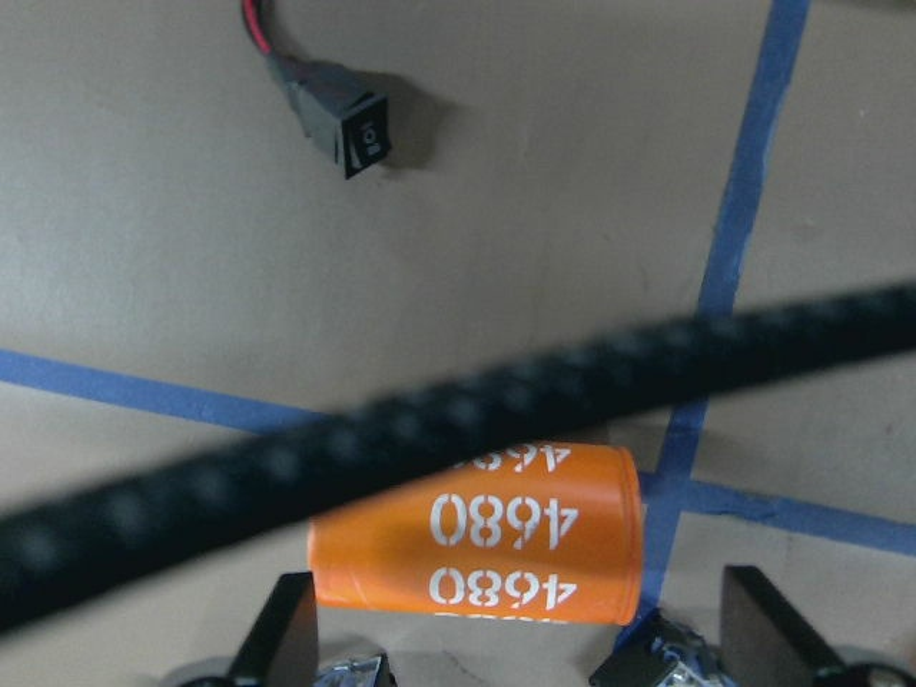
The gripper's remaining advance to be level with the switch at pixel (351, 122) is 1.9 centimeters.
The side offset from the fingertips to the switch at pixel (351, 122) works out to 4.0 centimeters left.
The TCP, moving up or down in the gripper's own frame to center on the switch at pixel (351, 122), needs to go 11.2 centimeters up.
